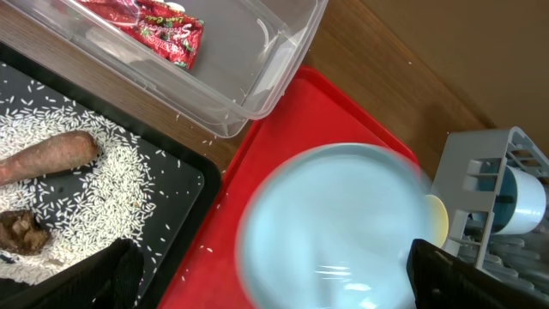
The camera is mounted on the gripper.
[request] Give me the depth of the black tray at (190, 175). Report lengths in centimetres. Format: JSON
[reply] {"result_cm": 32.3}
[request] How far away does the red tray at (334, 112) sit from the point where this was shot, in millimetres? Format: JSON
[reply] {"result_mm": 418}
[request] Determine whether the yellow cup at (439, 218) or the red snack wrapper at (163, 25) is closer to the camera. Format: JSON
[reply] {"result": "red snack wrapper"}
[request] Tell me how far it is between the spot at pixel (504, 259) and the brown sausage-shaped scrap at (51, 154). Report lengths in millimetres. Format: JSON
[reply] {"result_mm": 668}
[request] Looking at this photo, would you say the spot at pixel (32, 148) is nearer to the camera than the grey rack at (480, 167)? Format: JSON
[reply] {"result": true}
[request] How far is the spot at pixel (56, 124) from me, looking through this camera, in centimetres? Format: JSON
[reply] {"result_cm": 27.1}
